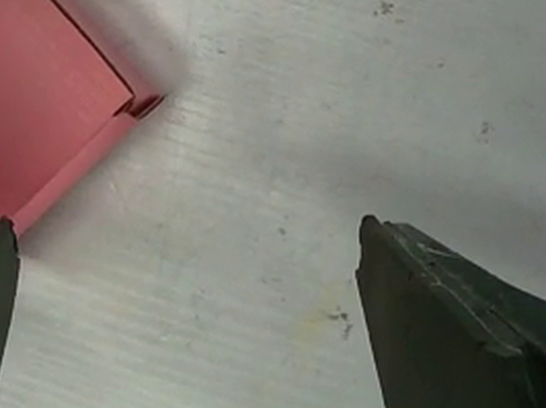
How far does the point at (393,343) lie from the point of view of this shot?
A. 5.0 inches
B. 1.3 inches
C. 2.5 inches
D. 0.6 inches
A. 5.0 inches

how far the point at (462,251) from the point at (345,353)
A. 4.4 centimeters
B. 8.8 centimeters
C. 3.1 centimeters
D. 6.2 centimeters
A. 4.4 centimeters

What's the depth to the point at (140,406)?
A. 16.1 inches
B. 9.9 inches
B. 9.9 inches

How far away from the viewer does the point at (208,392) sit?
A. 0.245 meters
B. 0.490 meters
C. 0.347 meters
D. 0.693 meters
A. 0.245 meters

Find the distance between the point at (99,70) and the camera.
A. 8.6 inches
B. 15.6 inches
A. 8.6 inches

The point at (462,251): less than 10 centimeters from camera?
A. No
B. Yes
A. No

